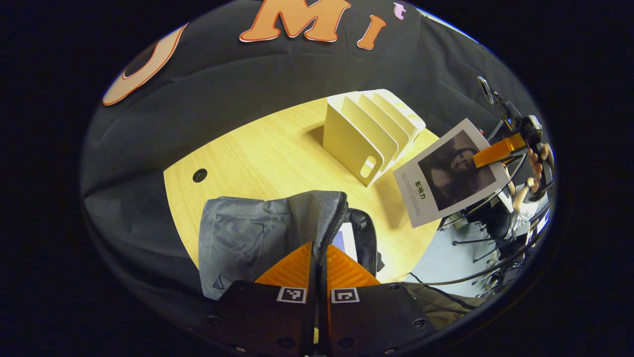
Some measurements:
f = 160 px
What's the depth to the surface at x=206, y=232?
approximately 28.2 centimetres
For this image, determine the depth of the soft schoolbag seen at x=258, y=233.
approximately 30.4 centimetres
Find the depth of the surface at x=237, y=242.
approximately 28.3 centimetres
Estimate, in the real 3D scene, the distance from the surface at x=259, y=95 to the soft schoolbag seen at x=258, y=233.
approximately 52.7 centimetres
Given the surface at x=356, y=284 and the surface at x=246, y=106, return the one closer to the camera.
the surface at x=356, y=284
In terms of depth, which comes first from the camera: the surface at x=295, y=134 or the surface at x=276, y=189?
the surface at x=276, y=189
